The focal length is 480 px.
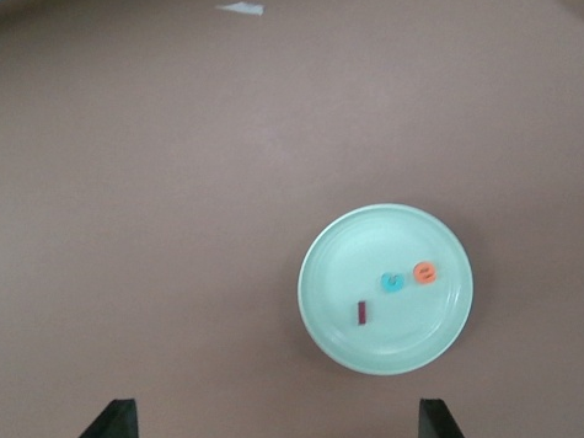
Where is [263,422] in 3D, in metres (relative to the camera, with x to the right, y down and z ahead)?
(-0.035, 0.253, 0.587)

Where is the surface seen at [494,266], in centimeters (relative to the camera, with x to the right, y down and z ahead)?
(23.7, 5.5, 54.6)

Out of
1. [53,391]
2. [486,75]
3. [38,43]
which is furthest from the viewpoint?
[53,391]

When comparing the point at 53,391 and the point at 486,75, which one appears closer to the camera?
the point at 486,75

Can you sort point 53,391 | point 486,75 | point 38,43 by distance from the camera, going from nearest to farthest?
point 486,75, point 38,43, point 53,391

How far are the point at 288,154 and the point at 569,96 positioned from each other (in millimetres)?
324

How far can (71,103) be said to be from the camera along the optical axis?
0.573 m

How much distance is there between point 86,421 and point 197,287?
9.09 inches

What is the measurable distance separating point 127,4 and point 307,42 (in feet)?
0.700

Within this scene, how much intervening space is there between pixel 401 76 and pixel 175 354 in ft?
1.402

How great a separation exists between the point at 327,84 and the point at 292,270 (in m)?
0.219

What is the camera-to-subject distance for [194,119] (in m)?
0.562

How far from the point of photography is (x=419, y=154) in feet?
1.781

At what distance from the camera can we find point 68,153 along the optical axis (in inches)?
22.78

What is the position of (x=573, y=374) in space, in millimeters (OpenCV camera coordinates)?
(337, 186, 549)

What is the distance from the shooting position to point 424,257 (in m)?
0.546

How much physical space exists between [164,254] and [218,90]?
0.204 meters

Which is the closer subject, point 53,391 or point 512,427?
point 512,427

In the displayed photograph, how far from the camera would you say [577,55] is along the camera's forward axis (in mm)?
519

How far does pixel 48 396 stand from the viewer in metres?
0.609

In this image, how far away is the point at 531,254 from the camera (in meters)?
0.541

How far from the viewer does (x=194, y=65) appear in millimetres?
557

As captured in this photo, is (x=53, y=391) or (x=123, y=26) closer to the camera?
(x=123, y=26)
